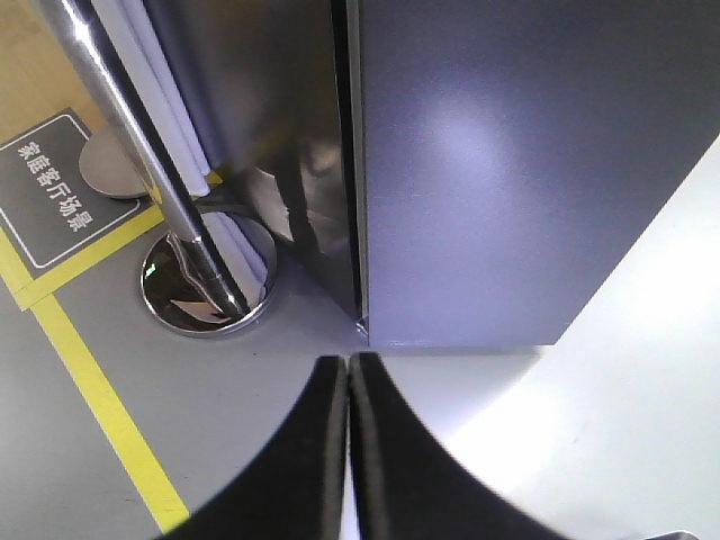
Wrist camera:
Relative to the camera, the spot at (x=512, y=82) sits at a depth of 51 cm.
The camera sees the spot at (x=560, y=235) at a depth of 68 cm.
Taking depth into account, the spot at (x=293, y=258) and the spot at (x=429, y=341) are 36 cm apart.
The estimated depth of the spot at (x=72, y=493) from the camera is 105 cm.
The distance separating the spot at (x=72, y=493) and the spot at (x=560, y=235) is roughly 98 cm.
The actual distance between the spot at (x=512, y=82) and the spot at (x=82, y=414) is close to 103 cm.
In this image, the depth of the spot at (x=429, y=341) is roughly 110 cm.
